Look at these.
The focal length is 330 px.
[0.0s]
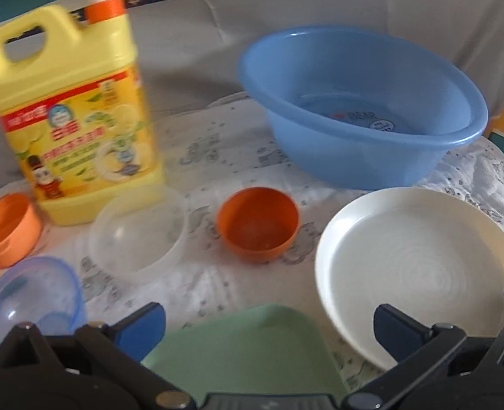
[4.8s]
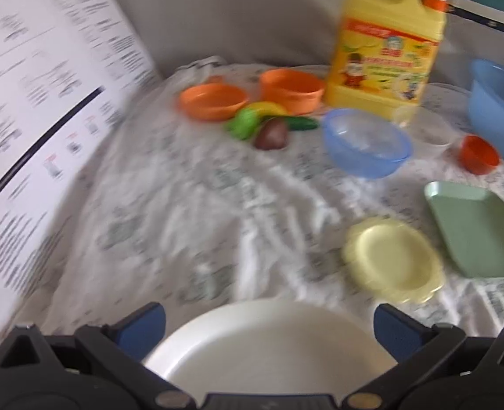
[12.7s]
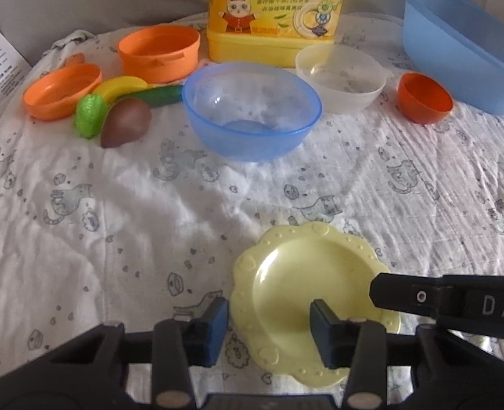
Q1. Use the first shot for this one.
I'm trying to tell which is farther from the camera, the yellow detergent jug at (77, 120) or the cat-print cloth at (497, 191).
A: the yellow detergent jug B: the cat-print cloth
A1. B

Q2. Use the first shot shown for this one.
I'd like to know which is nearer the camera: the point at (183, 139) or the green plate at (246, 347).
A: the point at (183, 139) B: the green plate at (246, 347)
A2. B

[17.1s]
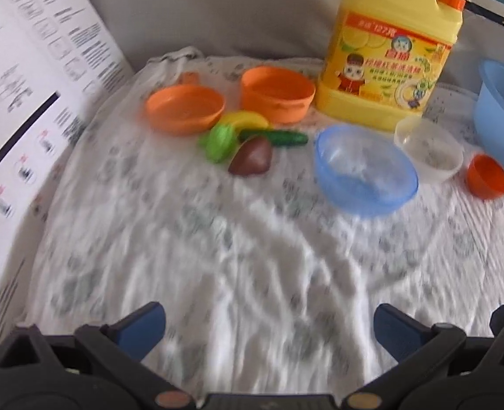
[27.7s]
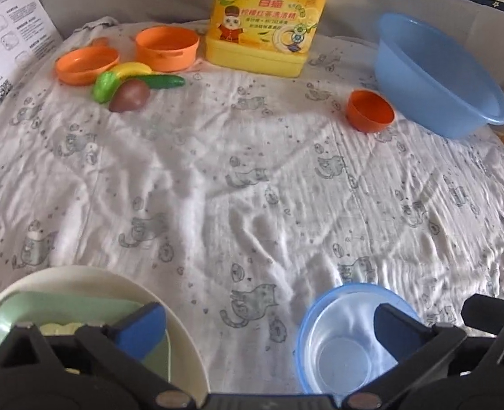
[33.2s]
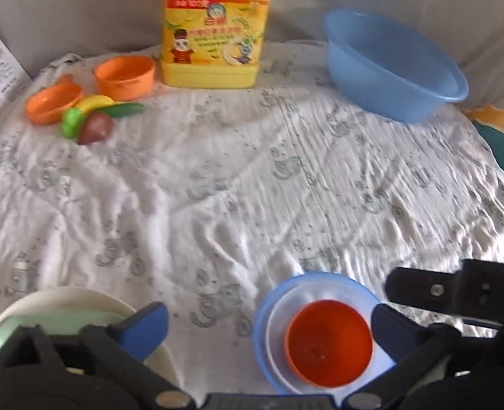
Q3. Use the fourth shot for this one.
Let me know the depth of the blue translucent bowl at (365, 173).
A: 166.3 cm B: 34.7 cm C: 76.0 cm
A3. B

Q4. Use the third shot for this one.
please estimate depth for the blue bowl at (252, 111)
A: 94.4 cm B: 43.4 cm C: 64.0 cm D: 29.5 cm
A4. D

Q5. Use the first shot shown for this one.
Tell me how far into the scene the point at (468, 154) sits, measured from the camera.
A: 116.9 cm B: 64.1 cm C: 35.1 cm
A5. C

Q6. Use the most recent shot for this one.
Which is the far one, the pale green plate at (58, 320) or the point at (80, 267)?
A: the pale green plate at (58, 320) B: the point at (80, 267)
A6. B

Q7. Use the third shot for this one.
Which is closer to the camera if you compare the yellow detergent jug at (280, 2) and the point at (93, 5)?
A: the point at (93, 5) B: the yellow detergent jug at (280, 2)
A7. B

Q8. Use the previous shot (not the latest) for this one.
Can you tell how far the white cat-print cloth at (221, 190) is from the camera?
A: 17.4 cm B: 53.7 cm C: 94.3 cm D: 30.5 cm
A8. D

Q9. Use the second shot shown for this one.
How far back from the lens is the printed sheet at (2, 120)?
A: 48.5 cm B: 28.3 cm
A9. B

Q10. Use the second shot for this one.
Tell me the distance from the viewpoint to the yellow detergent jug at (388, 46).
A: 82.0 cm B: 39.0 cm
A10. B

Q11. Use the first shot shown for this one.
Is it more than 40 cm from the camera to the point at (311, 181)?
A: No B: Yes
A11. A

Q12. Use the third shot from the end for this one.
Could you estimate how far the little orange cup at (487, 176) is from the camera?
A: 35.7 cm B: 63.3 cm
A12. A

